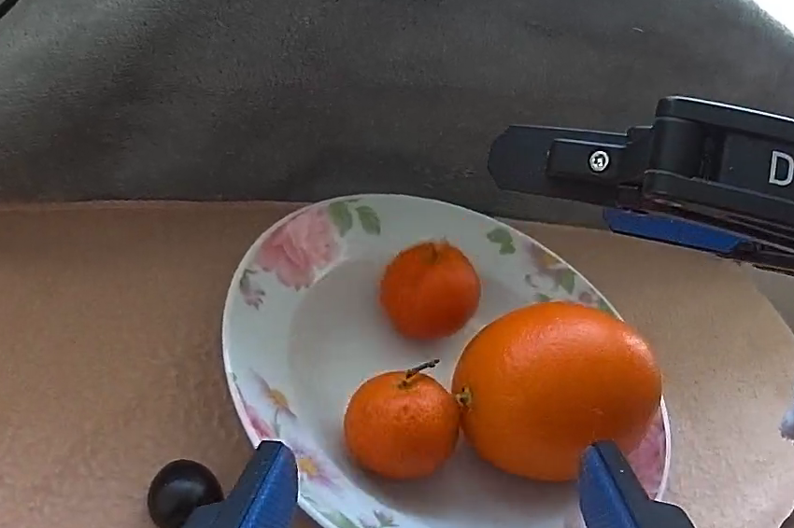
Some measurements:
1. In pixel coordinates where y counts downward from the top row, which of the dark berry or the big orange near (558, 390) has the smaller y value?
the big orange
2. To set a sponge in the same half of the image as the dark berry, should the robot put it in the right or left half?
left
3. Suppose the small tangerine near (402, 425) gets carried past the big orange near (558, 390) to its far side. Would it go left or right across the image?
right
4. Suppose the photo fades out column by column, beginning on the right. Is the dark berry gone before the middle of the picture?
no
5. After rotating this photo by 180 degrees, is the big orange near (558, 390) to the right or left of the small tangerine near (402, 425)?
left
